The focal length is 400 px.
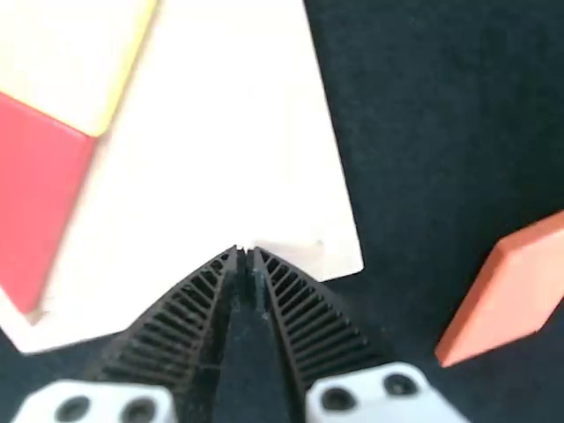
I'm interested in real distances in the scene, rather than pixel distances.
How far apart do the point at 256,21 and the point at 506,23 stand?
66 mm

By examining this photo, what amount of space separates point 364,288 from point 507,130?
67 mm

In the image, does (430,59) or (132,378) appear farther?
(430,59)

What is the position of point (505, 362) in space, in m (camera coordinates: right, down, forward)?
(0.090, 0.062, 0.158)

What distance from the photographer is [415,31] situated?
10.6 centimetres

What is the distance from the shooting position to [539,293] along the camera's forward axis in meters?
0.133

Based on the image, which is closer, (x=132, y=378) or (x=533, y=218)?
(x=132, y=378)

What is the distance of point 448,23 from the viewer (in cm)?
10.6

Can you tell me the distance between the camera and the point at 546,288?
5.18 inches

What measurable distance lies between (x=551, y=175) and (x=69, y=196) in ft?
0.481

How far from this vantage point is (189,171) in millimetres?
120

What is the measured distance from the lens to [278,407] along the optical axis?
0.166m

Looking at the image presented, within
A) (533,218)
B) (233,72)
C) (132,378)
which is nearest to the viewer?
(132,378)

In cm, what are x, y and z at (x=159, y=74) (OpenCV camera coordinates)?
(-3.2, -3.6, 10.9)

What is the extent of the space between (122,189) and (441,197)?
0.099m

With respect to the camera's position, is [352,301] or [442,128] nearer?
[442,128]

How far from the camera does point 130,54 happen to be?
0.338 feet

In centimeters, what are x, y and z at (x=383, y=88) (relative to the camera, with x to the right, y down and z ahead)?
(3.0, -3.3, 11.2)

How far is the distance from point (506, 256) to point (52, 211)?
0.138m

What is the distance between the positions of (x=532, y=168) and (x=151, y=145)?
0.380 feet

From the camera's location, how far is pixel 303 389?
79 millimetres

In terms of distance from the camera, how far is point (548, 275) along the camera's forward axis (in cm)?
12.9

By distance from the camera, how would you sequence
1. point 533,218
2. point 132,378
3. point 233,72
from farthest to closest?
point 533,218 → point 233,72 → point 132,378
